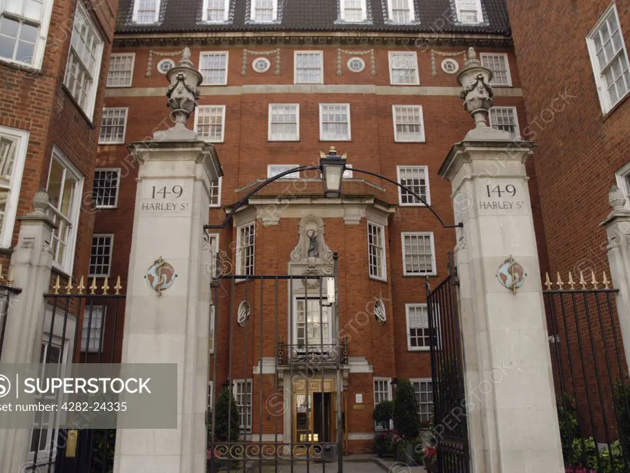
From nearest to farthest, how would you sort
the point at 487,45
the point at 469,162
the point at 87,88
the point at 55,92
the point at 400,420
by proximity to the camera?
the point at 469,162
the point at 55,92
the point at 87,88
the point at 400,420
the point at 487,45

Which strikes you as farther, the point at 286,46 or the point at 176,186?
the point at 286,46

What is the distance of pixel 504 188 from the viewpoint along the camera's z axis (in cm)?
681

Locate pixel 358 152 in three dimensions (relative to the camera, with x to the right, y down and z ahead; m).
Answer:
(2.01, -3.84, 23.68)

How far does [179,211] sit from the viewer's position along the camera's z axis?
671 centimetres

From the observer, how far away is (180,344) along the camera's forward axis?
20.5 feet

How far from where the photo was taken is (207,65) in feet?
82.3

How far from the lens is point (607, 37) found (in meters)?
13.9

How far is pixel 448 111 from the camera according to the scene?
80.4 feet

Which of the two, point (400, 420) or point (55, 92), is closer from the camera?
point (55, 92)

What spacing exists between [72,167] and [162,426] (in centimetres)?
873

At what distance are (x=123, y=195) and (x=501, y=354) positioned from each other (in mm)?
20653

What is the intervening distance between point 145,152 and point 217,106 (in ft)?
60.3

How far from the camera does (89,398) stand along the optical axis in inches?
264

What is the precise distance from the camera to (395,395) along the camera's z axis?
18.9 meters

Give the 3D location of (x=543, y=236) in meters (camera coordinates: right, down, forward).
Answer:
(10.16, 0.00, 22.68)

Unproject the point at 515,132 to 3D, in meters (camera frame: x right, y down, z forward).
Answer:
(9.38, -4.88, 23.91)

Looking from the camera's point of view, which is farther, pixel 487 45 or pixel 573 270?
pixel 487 45

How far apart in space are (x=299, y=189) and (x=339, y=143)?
3.88 meters

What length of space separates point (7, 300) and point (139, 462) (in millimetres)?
2666

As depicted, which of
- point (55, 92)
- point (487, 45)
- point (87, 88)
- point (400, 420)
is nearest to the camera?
point (55, 92)

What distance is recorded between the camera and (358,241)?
20.9 metres

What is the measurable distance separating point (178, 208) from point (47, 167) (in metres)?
6.17
